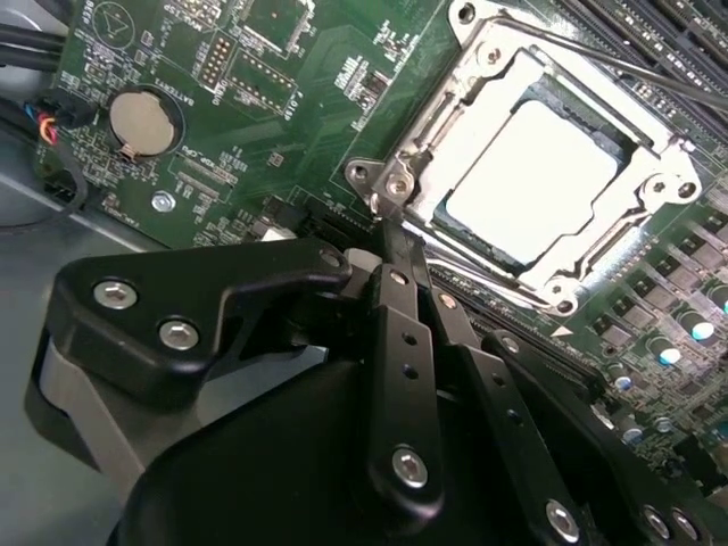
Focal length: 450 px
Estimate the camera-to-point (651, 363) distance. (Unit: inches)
7 inches.

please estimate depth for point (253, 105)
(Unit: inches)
6 inches.

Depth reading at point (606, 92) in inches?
5 inches.

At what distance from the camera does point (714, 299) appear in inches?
7 inches.

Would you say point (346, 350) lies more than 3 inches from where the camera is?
Yep.

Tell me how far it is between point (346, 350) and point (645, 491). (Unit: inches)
3 inches.

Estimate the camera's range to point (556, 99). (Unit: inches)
5 inches.

